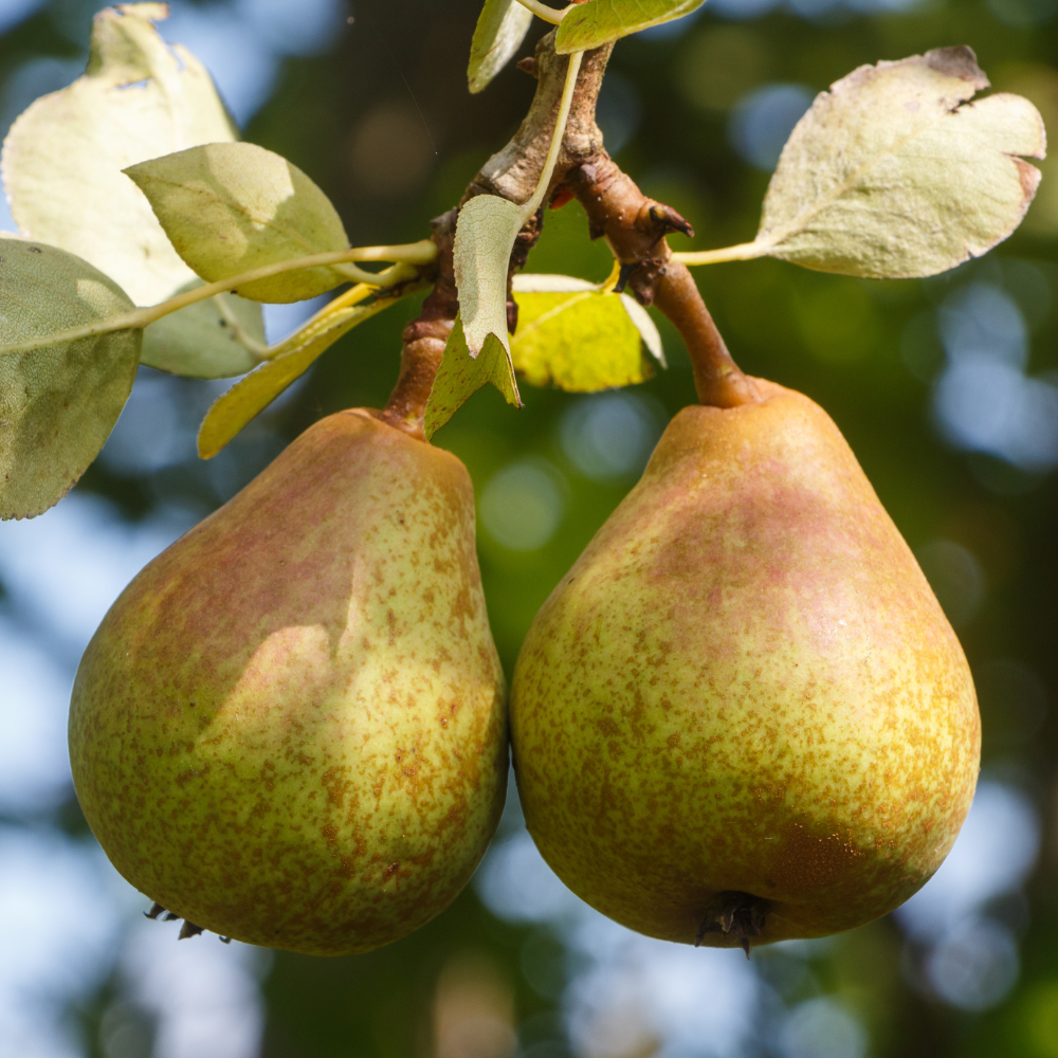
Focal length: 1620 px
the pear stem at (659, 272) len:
4 cm
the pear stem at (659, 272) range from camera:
25 cm
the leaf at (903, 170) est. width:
4 cm
